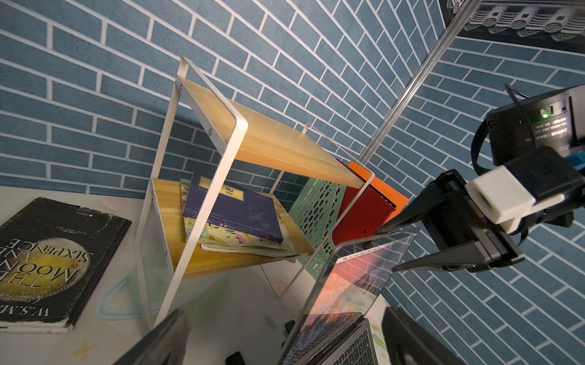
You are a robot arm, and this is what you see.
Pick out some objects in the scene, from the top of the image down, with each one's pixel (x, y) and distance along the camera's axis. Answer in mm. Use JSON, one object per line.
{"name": "two-tier wooden shelf rack", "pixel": [239, 132], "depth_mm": 173}
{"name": "dark purple notebook", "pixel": [236, 208], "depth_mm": 396}
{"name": "green perforated plastic basket", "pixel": [316, 208], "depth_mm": 625}
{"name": "silver laptop", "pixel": [332, 328], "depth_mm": 273}

